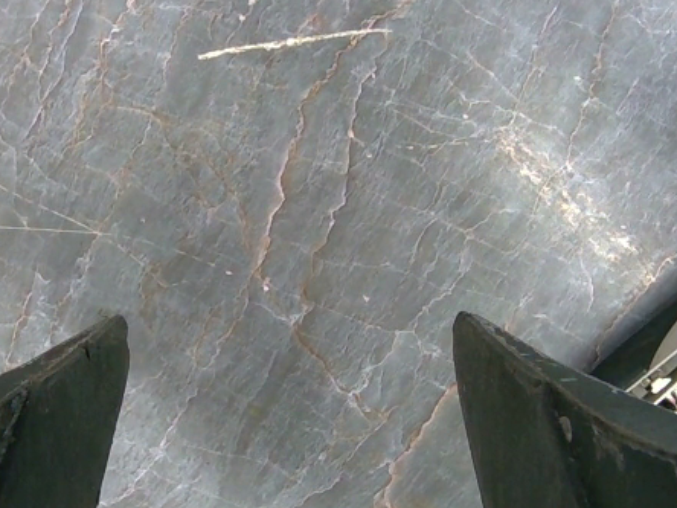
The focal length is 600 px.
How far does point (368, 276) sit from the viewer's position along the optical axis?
0.220m

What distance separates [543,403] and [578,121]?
14.9cm

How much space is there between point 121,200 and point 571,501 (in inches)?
7.10

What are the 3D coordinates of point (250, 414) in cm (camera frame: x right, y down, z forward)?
(-3.3, 6.0, 22.2)

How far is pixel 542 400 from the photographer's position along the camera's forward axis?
9.9cm

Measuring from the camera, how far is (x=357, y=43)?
215mm

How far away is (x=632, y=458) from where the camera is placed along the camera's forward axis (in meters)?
0.073

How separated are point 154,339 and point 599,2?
0.660 ft

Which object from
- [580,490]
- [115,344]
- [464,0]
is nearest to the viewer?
[580,490]

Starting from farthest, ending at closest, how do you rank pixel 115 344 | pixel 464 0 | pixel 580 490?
pixel 464 0, pixel 115 344, pixel 580 490

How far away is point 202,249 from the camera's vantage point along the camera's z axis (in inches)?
8.60

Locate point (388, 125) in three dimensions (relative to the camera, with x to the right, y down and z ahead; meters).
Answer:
(0.018, -0.046, 0.217)

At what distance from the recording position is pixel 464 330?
145 mm

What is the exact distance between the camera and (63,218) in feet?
0.712

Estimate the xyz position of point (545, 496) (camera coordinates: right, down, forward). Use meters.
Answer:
(0.033, 0.039, 0.098)

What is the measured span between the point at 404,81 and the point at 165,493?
178 millimetres

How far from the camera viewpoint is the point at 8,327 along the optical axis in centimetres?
21.9

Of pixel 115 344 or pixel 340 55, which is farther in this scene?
pixel 340 55

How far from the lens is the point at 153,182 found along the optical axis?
0.217 m

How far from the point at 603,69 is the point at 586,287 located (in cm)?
7.8

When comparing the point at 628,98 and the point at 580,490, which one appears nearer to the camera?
the point at 580,490

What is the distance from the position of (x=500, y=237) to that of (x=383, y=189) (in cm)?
4.6
